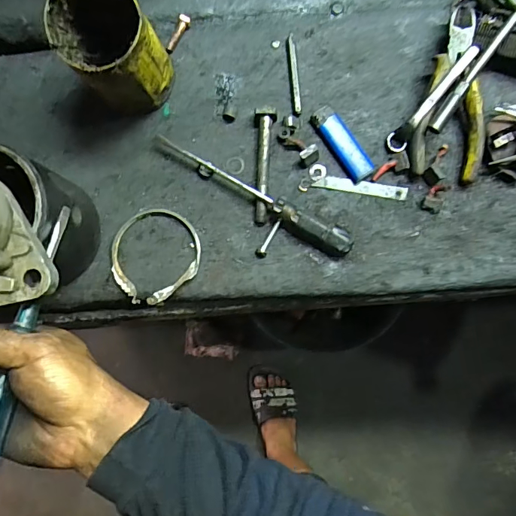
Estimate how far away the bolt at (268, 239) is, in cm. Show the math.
Edge pixels: (281, 220), (257, 257)
True size: about 4.3 cm
Size in pixels = sqrt((281 - 257)^2 + (257 - 220)^2) = 44 px
Focal length: about 440 px
Distance from the camera = focal length * true size / size in pixels = 440 * 4.3 / 44 = 43.0 cm
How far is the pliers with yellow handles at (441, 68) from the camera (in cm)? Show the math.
Edge pixels: (461, 2), (423, 174)
True size: about 16.9 cm
Size in pixels = sqrt((461 - 423)^2 + (174 - 2)^2) = 176 px
Distance from the camera = focal length * true size / size in pixels = 440 * 16.9 / 176 = 42.2 cm
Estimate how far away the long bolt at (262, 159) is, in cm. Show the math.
Edge pixels: (265, 107), (256, 224)
True size: about 11.6 cm
Size in pixels = sqrt((265 - 256)^2 + (224 - 107)^2) = 117 px
Distance from the camera = focal length * true size / size in pixels = 440 * 11.6 / 117 = 43.6 cm
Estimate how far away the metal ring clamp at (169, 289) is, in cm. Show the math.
Edge pixels: (154, 208), (154, 306)
True size: about 9.6 cm
Size in pixels = 306 - 208 = 98 px
Distance from the camera = focal length * true size / size in pixels = 440 * 9.6 / 98 = 43.1 cm
